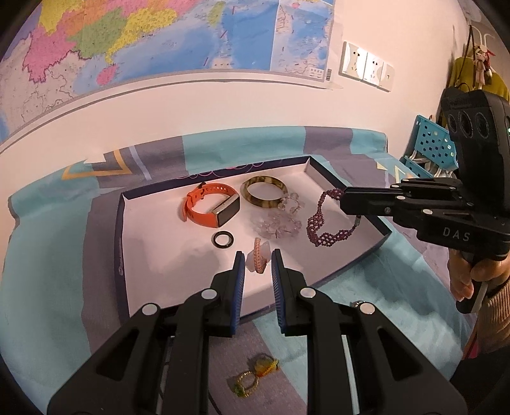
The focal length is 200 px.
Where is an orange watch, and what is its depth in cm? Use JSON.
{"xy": [223, 212], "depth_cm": 21.6}
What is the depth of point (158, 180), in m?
0.31
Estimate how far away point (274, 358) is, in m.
0.13
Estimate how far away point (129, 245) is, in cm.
18.5
